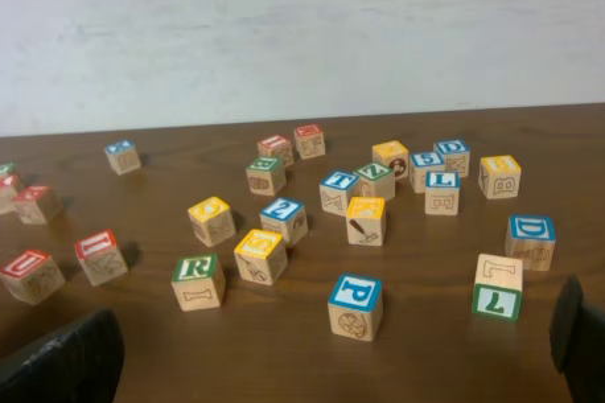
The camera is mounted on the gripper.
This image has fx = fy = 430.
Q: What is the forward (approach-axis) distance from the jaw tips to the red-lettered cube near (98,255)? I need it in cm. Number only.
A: 22.5
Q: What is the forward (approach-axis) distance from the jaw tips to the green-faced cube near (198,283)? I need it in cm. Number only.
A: 18.6
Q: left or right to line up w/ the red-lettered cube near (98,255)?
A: left
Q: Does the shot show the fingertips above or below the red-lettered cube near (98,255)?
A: below
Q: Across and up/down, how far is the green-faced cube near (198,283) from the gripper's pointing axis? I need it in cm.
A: left by 10.1 / down by 12.3
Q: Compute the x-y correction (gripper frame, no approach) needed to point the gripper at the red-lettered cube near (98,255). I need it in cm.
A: left by 19.6 / down by 12.5
